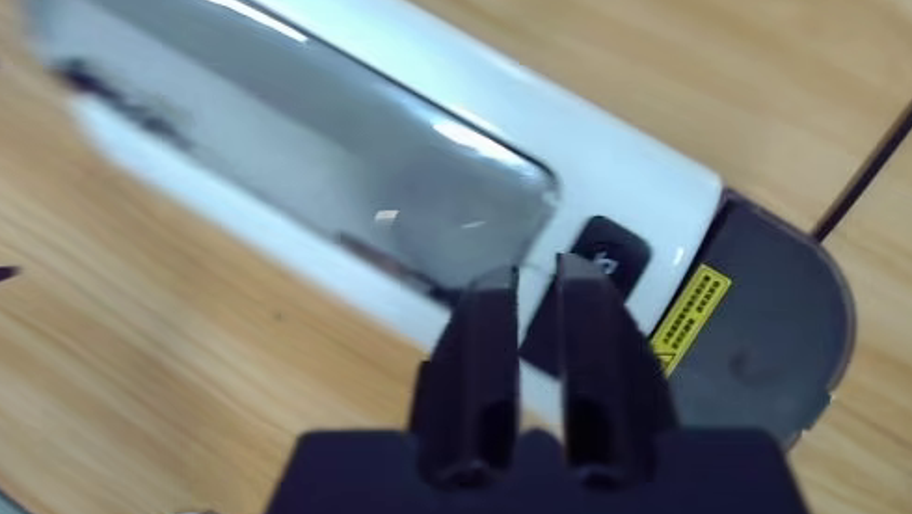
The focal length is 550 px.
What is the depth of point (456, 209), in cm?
15.2
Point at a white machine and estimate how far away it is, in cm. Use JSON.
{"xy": [315, 114], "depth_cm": 15.4}
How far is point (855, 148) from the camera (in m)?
0.336
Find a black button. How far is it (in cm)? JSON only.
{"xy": [607, 244], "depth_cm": 14.9}
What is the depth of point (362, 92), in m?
0.153
